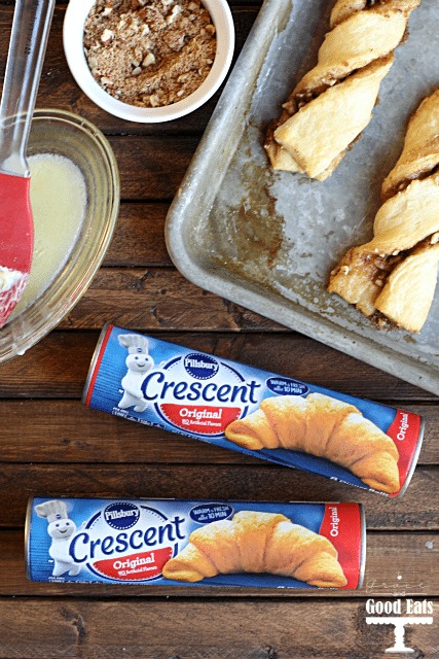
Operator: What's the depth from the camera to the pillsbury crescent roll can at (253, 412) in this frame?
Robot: ~59.5 cm
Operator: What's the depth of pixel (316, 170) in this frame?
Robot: ~61.2 cm
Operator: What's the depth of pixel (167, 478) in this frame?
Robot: ~64.0 cm
